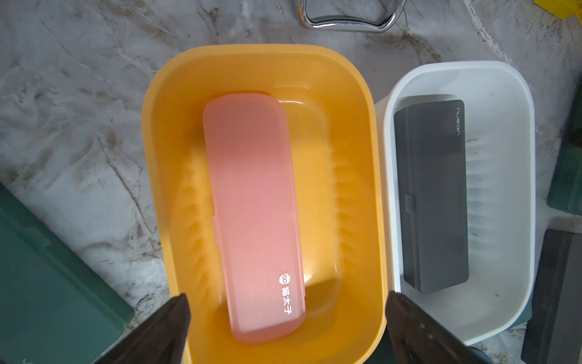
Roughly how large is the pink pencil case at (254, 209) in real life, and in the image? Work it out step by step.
Actual span ≈ 21.4 cm
Endpoints: (242, 93), (269, 340)
Span in pixels = sqrt((269 - 242)^2 + (340 - 93)^2) = 248 px
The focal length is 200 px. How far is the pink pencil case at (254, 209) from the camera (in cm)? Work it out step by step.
Depth = focal length * actual span / span in pixels = 200 * 21.4 / 248 = 17.3 cm
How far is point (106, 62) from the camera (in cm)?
17.4
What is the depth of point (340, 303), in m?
0.22
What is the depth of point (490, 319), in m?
0.21
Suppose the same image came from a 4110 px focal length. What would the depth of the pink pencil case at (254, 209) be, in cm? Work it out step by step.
Depth = focal length * actual span / span in pixels = 4110 * 21.4 / 248 = 354.7 cm
